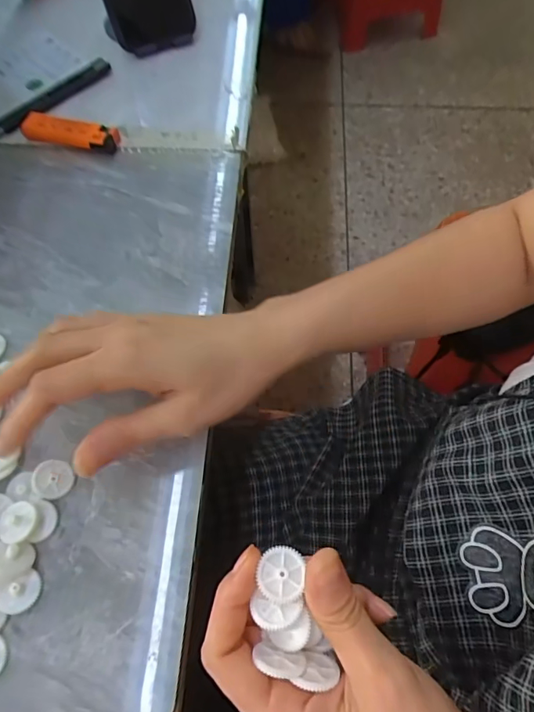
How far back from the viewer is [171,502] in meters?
0.263

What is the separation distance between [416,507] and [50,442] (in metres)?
0.222

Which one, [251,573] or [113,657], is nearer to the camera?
[251,573]

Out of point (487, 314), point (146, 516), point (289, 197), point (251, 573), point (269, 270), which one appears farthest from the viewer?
point (289, 197)

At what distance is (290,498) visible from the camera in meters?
0.368

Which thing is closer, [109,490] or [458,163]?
[109,490]

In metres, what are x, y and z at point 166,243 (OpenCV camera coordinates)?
(-0.076, -0.085, 0.353)

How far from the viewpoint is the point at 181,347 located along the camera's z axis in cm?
24.3

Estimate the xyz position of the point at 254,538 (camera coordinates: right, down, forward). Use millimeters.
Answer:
(-9, 137, 351)

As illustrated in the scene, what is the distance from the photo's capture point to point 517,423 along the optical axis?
0.229 meters

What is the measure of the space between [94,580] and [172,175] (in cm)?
30.4

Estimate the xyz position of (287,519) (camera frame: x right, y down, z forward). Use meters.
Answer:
(0.016, 0.124, 0.355)

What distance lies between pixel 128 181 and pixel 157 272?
3.97 inches

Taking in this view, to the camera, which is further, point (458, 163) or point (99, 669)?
point (458, 163)

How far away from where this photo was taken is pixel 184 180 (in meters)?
0.386

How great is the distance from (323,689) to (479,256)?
26.4cm

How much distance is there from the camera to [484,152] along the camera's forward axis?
158.0 centimetres

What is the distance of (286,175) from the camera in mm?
1501

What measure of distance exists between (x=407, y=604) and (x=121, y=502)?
0.653 feet

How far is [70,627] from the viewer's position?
0.777 feet

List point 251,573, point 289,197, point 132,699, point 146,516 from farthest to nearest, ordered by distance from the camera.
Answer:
point 289,197, point 146,516, point 132,699, point 251,573

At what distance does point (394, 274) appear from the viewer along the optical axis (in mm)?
292

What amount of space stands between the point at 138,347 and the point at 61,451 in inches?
3.94
